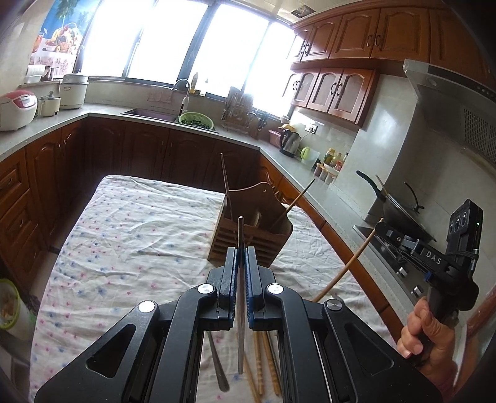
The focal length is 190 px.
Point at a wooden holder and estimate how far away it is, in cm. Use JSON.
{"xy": [255, 203], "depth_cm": 41.0}
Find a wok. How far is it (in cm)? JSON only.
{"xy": [396, 216], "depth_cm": 58.1}
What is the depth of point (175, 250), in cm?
39.6
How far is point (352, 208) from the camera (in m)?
0.970
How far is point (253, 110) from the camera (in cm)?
173.6
